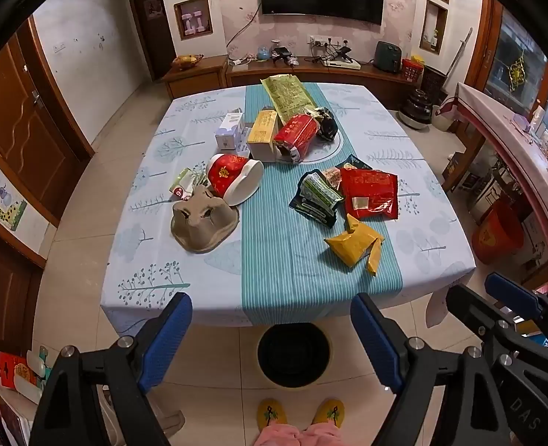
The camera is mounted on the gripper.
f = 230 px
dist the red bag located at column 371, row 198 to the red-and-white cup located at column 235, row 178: 220 millimeters
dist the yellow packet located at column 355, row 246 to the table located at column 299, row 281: 90 millimeters
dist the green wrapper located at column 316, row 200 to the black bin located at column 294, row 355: 654 millimeters
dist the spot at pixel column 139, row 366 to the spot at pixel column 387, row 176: 392 millimeters
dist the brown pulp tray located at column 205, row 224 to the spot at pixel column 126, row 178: 1554 millimeters
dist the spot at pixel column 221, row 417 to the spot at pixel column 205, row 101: 1149 millimeters
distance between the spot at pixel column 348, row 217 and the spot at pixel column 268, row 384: 768 millimeters
